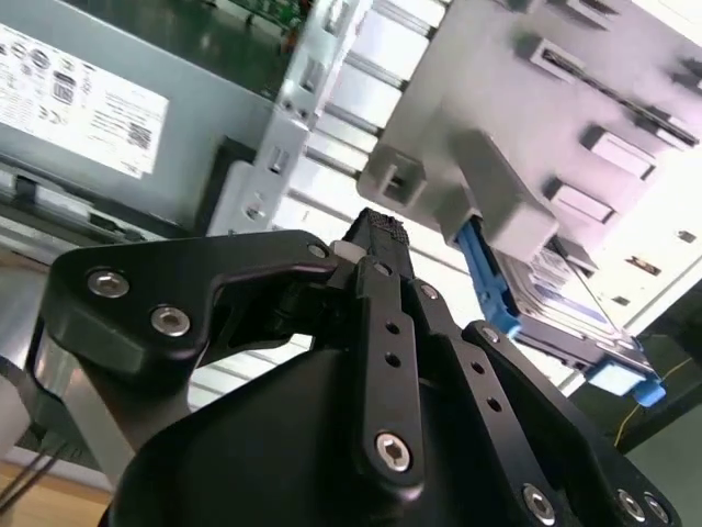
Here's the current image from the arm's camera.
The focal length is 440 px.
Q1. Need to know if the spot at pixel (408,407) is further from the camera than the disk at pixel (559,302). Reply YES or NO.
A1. NO

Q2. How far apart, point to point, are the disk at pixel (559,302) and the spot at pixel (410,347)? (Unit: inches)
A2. 8.4 inches

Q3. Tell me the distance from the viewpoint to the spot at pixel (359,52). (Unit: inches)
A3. 12.3 inches

